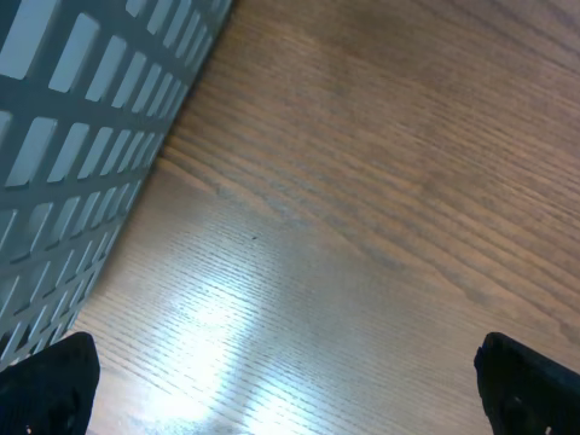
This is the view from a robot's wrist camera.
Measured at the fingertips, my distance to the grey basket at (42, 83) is 11.2 centimeters.
